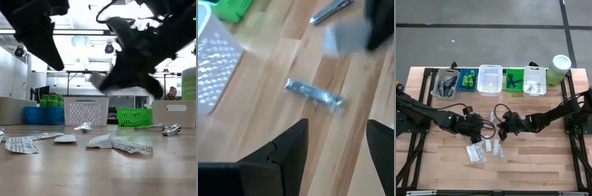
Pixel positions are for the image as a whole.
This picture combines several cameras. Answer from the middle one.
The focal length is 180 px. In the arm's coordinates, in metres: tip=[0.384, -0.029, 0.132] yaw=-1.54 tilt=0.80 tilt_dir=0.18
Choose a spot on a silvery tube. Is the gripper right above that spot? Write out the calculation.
Silvery tube: pixel (313, 93)
Spot straight below the gripper: (345, 155)
Gap right in the picture ≈ -0.038 m
Gap up in the picture ≈ 0.078 m
Picture right, in the arm's axes = (cos(yaw), sin(yaw)) = (cos(-1.54), sin(-1.54)) = (0.031, -1.000)
Picture up, in the arm's axes = (-sin(yaw), cos(yaw)) = (1.000, 0.031)
Move = gap right × picture right + gap up × picture up = -0.038 × (0.031, -1.000) + 0.078 × (1.000, 0.031) = (0.077, 0.040) m
Target = tip + move = (0.384, -0.029) + (0.077, 0.040) = (0.461, 0.011) m
Distance to move = √(0.077² + 0.040²) = 0.087 m
Lined up (within 0.02 m)? 0.087 ≥ 0.02, so no
